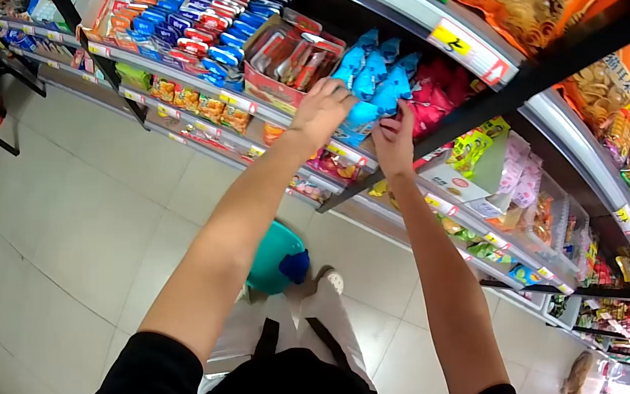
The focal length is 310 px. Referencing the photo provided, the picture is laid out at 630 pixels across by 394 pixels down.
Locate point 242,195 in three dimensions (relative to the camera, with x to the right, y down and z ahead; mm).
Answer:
(-67, -2, 278)

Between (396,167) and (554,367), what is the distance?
2.573m

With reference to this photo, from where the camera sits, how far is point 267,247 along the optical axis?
1.279 metres

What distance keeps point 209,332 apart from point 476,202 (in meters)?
0.681

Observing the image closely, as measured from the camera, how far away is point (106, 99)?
3.868 ft

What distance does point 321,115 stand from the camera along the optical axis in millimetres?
423

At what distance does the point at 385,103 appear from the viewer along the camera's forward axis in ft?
1.763

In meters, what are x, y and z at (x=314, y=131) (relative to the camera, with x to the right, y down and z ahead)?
(-0.001, -0.090, 0.417)

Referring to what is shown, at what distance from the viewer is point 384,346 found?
1.346 meters

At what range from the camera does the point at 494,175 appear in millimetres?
607

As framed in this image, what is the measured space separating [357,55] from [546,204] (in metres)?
0.684

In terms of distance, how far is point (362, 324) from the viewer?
1.354 meters

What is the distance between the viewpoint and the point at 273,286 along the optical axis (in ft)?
4.004

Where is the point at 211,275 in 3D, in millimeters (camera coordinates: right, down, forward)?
(-79, 58, 218)

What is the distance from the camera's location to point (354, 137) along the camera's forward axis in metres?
0.639
